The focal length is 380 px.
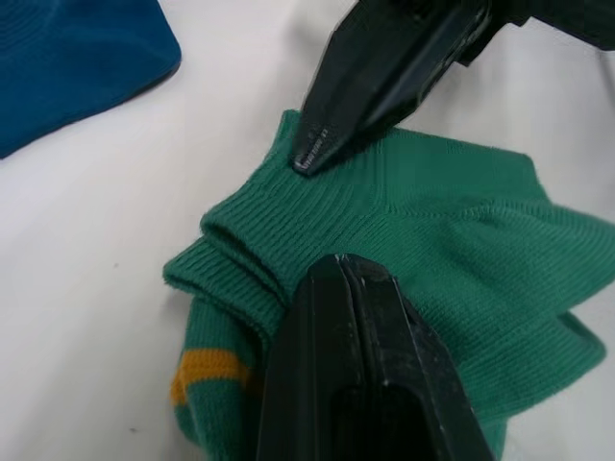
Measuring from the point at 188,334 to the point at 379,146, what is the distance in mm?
83

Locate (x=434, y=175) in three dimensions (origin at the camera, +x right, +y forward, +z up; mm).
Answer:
(43, 126, 18)

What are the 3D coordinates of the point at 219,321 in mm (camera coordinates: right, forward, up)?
(-19, 82, -20)

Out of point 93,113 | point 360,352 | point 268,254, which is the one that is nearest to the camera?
point 360,352

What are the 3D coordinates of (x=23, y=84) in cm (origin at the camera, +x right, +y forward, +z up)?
(-10.3, 13.5, 5.3)

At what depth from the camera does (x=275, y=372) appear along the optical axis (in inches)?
2.44

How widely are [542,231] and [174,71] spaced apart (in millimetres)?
150

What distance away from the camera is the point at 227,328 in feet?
0.268

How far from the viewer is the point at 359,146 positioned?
0.369ft

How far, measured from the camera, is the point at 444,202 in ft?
0.389

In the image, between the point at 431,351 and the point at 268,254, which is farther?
the point at 268,254

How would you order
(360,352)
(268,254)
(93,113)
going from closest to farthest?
(360,352) → (268,254) → (93,113)

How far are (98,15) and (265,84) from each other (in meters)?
0.069

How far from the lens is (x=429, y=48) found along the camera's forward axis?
0.338 ft

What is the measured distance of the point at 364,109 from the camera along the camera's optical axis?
0.329 ft

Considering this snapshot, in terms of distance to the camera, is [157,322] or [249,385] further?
[157,322]

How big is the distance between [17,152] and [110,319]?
73 millimetres

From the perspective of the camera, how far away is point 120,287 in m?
0.114

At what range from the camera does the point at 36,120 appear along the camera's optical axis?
13.2 cm

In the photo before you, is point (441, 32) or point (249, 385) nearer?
point (249, 385)

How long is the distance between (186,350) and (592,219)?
0.348ft

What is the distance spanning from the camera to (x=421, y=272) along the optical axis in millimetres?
100
